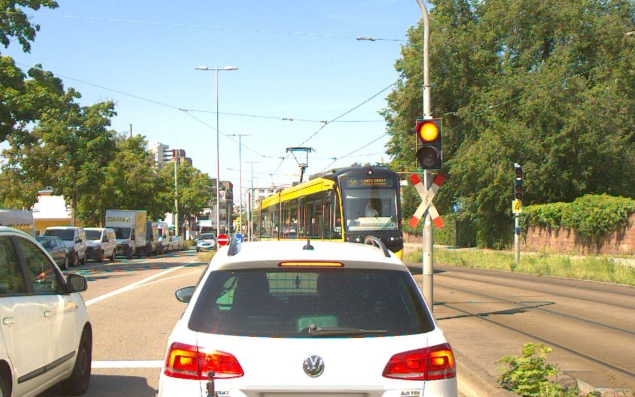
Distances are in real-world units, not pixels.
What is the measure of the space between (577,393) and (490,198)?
47.3 meters

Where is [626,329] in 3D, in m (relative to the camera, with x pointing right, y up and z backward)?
(4.25, -1.72, -12.16)

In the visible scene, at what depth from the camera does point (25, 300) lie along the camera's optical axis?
6.42 metres

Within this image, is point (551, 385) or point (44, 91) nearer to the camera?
point (551, 385)

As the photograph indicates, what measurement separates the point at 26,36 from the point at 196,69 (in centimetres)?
1500

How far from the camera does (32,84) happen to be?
3241 centimetres

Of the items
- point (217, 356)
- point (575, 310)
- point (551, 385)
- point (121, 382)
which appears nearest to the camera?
point (217, 356)

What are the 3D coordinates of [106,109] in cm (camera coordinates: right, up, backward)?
(-1344, 538, -5567)

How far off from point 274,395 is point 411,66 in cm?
5480

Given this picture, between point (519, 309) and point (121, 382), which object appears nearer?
point (121, 382)

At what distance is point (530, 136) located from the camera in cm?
5239

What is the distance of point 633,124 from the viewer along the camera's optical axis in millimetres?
54966

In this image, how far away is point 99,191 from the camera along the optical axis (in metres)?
63.3

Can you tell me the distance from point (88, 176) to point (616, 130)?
31.8m

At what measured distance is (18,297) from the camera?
6253mm

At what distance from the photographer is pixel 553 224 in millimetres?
45572

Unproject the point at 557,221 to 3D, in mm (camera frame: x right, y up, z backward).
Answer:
(12370, -1125, -45592)

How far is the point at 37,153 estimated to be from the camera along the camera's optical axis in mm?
45415

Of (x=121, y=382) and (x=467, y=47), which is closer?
(x=121, y=382)

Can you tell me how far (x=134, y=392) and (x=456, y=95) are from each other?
5566 cm

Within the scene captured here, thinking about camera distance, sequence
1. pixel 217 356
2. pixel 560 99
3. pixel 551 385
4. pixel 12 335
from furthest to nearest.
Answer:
1. pixel 560 99
2. pixel 551 385
3. pixel 12 335
4. pixel 217 356

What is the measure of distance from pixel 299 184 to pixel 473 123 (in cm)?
2044

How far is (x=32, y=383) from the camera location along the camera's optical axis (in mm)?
6360
